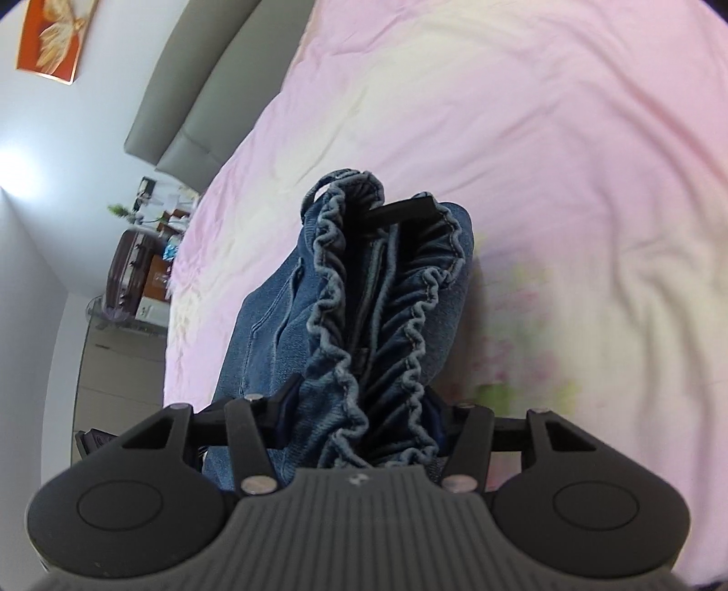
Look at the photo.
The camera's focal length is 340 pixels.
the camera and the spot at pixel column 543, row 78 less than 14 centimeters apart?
no
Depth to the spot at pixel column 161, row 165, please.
1.275 meters
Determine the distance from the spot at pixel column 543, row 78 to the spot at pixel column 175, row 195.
1.864 meters
